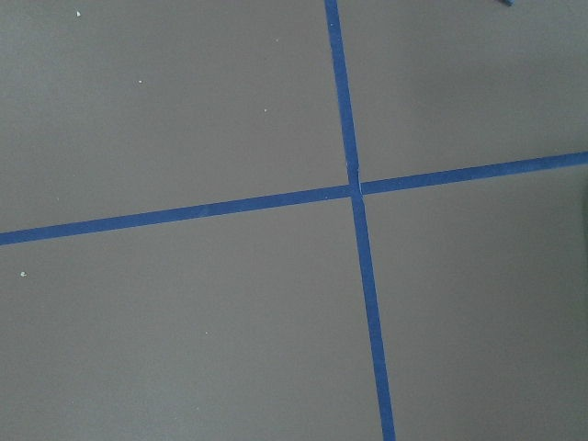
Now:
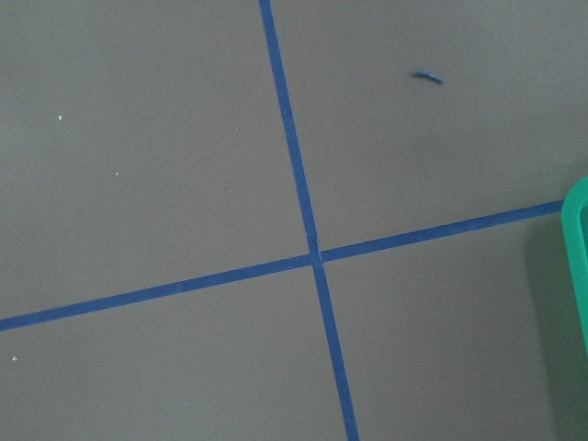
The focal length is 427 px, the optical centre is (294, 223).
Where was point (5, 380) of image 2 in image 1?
[12, 298]
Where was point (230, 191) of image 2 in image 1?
[266, 109]
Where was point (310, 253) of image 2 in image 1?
[350, 183]
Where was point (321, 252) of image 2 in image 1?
[361, 183]
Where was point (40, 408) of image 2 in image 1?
[49, 329]
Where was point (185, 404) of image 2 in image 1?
[204, 335]
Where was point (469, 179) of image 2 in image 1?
[531, 115]
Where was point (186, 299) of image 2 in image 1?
[211, 224]
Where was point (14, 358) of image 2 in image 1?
[22, 274]
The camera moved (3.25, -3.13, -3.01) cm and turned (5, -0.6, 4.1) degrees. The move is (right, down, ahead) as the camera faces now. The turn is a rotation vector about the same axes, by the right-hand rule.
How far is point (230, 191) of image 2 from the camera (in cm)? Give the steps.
Match in image 1: (266, 109)
Lens distortion: small
Corrected for the turn = (266, 109) rotated by (-5, 0.6, -4.1) degrees = (264, 150)
Disparity in y = 150 - 191 = -41 px
Pixels from centre = 150 - 223 = -73 px
Depth = (focal length * move down - pixels from centre * move ahead) / disparity = (427 * (-3.13) - (-73) * (-3.01)) / (-41) = (-1336.51 - 219.73) / (-41) = -1556.24 / (-41) = 38.0 cm
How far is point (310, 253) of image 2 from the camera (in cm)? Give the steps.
Match in image 1: (350, 183)
Lens distortion: small
Corrected for the turn = (350, 183) rotated by (-5, 0.6, -4.1) degrees = (353, 216)
Disparity in x = 353 - 310 = 43 px
Pixels from centre = 353 - 294 = 59 px
Depth = (focal length * move right - pixels from centre * move ahead) / disparity = (427 * 3.25 - 59 * (-3.01)) / 43 = (1387.75 - (-177.59)) / 43 = 1565.34 / 43 = 36.4 cm
